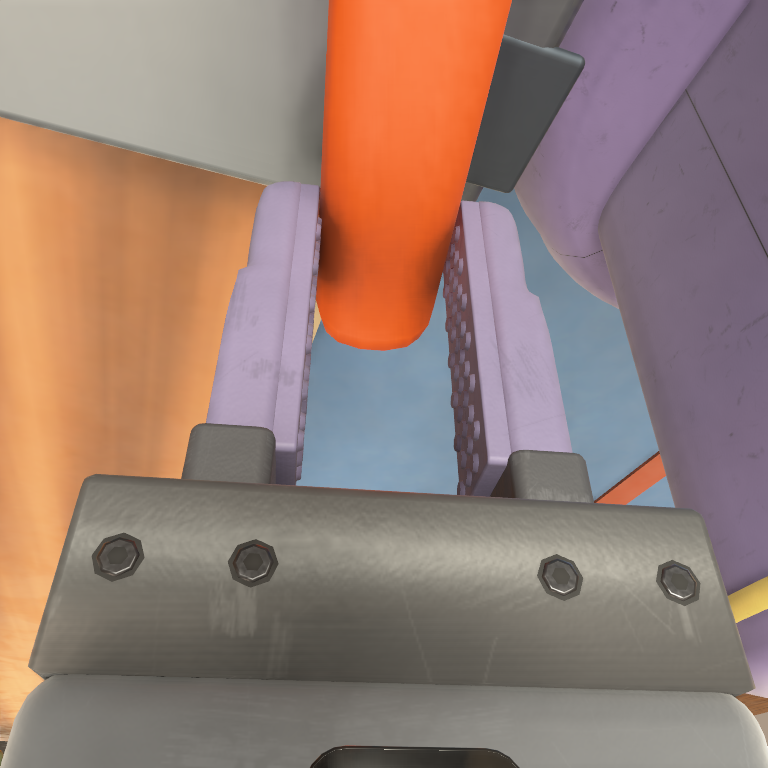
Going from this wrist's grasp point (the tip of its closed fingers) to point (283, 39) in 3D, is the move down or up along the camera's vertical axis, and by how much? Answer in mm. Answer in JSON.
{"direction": "up", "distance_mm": 28}

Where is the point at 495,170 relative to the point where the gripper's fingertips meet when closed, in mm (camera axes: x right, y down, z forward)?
(22, -13, 6)

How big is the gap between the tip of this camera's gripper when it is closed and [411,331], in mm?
21

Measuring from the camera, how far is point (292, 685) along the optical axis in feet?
0.198

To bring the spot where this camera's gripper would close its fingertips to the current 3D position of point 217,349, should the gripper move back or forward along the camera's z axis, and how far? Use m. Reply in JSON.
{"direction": "forward", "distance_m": 0.064}

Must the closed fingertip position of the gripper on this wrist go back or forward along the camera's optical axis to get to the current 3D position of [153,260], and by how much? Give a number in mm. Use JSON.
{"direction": "forward", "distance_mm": 37}

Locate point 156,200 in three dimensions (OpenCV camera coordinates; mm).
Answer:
(-51, -41, 149)

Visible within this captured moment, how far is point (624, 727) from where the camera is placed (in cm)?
6.1

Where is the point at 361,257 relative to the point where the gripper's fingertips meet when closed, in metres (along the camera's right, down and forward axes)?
(-0.004, 0.008, -0.010)

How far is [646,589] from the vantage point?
70 millimetres

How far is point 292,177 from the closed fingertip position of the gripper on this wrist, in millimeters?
23

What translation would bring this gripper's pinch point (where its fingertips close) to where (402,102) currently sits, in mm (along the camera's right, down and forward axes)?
(2, -9, -34)

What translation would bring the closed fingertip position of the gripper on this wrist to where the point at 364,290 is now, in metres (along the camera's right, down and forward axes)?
(-0.004, 0.013, -0.004)

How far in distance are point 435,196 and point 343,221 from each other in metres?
0.016

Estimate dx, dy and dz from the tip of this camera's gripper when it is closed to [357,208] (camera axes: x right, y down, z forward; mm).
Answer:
(-5, 1, -18)

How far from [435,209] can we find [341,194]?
1.6cm

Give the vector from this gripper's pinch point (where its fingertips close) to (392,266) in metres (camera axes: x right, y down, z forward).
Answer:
(0.001, 0.009, -0.009)

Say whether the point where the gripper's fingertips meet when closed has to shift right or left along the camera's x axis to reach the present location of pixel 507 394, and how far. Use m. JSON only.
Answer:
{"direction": "right", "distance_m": 0.017}

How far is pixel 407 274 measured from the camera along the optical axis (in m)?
0.120

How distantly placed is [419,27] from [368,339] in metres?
0.062
